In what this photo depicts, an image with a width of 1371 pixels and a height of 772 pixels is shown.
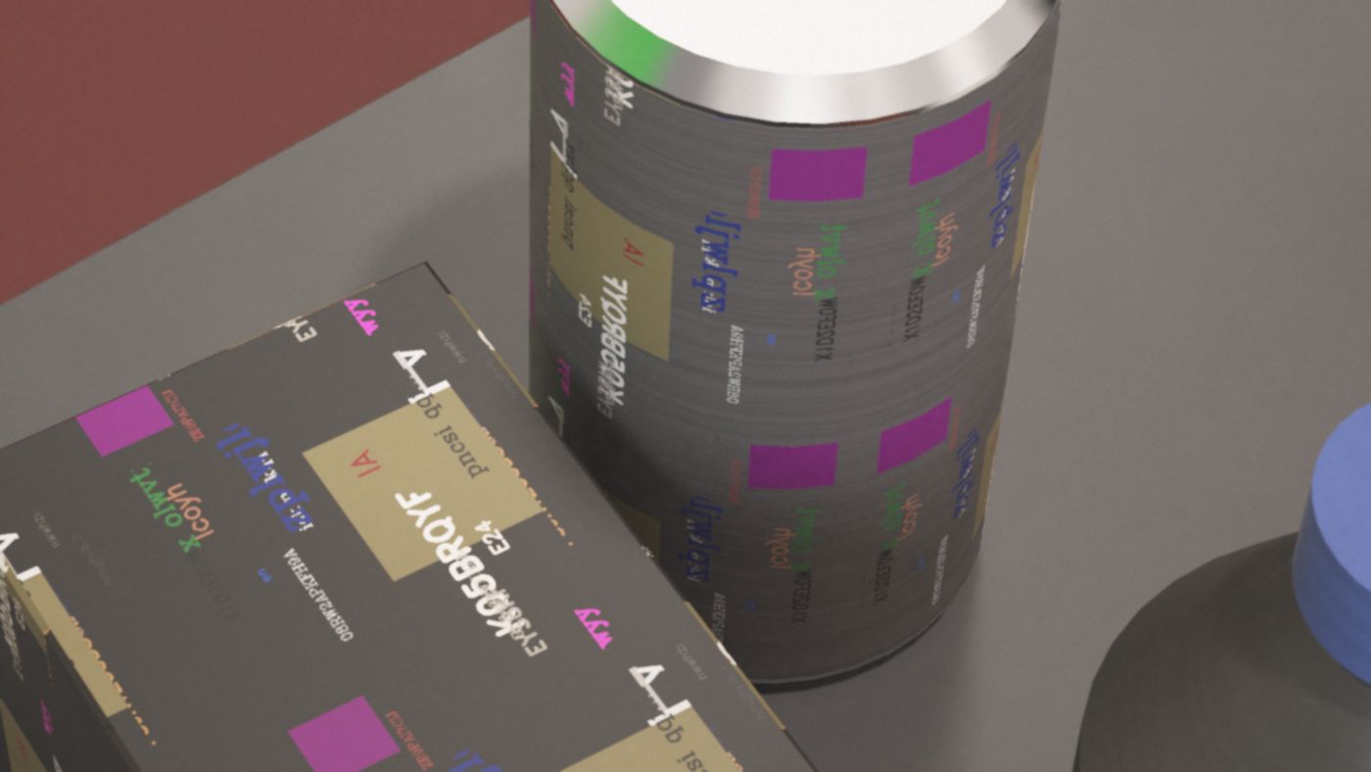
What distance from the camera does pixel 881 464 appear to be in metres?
0.520

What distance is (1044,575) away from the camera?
0.572 metres

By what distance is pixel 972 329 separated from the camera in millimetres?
511

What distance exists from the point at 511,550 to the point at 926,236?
64 millimetres

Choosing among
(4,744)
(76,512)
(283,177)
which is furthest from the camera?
(283,177)

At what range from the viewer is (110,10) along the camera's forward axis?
1.522 m

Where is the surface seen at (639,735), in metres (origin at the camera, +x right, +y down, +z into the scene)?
(-0.005, 0.040, 0.460)

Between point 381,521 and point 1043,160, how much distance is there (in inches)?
7.09

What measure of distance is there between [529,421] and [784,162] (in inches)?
1.87

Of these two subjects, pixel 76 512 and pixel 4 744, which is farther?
pixel 4 744

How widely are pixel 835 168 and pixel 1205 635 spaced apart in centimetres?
8.7

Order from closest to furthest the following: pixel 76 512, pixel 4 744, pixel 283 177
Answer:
pixel 76 512, pixel 4 744, pixel 283 177

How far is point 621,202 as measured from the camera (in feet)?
1.600

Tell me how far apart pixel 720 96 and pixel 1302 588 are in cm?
10.8

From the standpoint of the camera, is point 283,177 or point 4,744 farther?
point 283,177

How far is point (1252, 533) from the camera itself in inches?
22.76

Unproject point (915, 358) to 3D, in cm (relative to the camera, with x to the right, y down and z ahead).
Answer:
(2.9, -0.4, 50.6)

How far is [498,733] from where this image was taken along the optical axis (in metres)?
0.459

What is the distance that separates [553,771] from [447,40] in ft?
3.537

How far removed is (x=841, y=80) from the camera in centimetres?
46.5

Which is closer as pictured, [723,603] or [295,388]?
[295,388]

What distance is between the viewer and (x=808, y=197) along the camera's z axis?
1.559ft

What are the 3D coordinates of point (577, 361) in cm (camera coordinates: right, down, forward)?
(-1.4, -0.3, 52.0)
